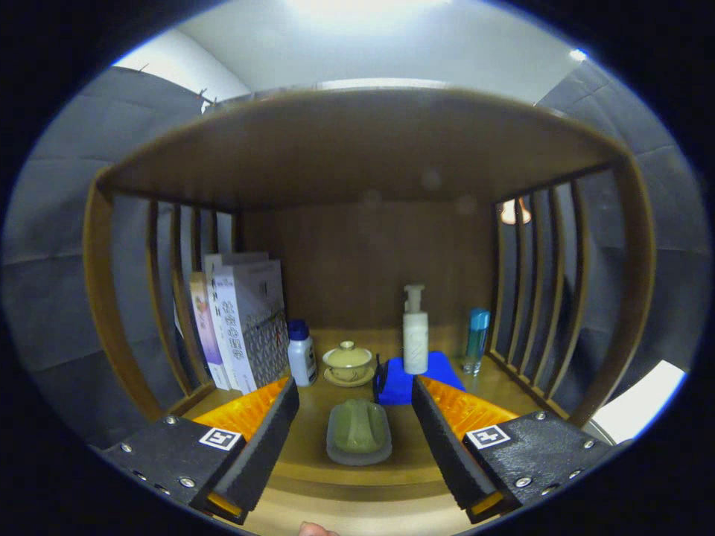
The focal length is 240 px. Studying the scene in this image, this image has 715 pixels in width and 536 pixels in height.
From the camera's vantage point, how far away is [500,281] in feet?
1.360

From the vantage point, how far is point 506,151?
0.575 feet

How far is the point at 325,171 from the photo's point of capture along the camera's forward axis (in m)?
0.259

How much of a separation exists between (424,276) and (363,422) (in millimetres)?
322

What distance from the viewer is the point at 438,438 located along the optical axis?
0.256 ft

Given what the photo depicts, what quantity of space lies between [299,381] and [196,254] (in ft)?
0.961

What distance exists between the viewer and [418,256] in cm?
45.5

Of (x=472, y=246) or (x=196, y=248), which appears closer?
(x=196, y=248)

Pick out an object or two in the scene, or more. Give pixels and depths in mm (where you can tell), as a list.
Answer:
- pale green soap dish [358, 432]: 202 mm
- countertop [316, 469]

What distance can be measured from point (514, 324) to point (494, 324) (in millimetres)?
83

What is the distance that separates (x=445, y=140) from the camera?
173 millimetres

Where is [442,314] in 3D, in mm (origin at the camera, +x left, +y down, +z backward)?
(-172, 106, -461)

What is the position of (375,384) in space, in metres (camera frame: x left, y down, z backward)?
(-0.031, 0.217, -0.355)

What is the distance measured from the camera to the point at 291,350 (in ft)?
1.152

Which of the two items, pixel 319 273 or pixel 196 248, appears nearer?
pixel 196 248

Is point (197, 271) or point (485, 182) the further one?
point (197, 271)

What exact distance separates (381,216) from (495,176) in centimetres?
23.7

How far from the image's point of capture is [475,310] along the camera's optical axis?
37.9 centimetres
